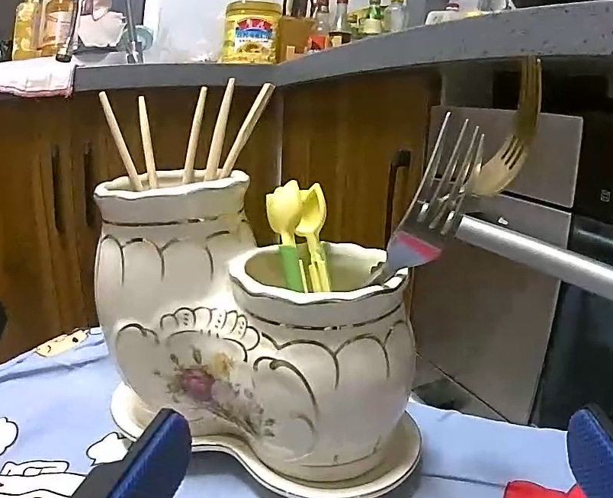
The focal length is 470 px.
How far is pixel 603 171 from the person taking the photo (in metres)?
0.29

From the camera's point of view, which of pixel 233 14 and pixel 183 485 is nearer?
pixel 183 485

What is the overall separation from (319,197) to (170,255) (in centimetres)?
8.1

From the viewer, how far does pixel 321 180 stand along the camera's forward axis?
2.462 feet

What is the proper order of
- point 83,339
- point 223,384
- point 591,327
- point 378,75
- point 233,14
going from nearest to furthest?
point 223,384 < point 591,327 < point 83,339 < point 378,75 < point 233,14

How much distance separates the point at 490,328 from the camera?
417 millimetres

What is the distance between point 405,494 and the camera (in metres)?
0.21

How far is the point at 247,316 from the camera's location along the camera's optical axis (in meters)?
0.20

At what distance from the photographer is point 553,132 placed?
0.33 meters

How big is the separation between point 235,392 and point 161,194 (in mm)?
93

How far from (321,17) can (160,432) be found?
1246 millimetres

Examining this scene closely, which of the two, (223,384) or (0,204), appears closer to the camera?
(223,384)

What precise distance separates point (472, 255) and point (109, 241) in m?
0.34

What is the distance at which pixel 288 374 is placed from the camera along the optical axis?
0.598 feet

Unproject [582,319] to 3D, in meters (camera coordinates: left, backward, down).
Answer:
(-0.219, -0.325, 0.055)

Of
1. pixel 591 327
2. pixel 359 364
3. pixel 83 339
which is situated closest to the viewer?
pixel 359 364

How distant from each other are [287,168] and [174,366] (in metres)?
0.71

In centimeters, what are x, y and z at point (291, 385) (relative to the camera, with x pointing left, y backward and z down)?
(0.7, -18.2, 5.4)

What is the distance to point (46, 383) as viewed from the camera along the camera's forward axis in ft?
0.98

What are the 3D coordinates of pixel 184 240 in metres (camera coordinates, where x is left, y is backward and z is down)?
(0.056, -0.210, -0.004)

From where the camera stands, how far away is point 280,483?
0.20 m

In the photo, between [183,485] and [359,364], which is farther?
[183,485]

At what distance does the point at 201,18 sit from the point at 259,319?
4.365ft
